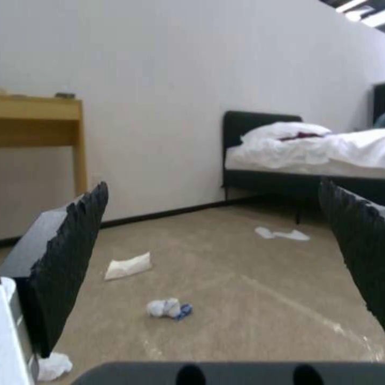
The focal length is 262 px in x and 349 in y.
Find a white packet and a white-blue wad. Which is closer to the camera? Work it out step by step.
White packet: at (127, 265), depth ≈ 147.7 cm
White-blue wad: at (169, 308), depth ≈ 107.6 cm
Comparison: 107.6 < 147.7
Closer to the camera: white-blue wad
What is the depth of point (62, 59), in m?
2.15
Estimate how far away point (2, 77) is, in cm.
194.8
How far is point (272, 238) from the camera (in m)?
1.94
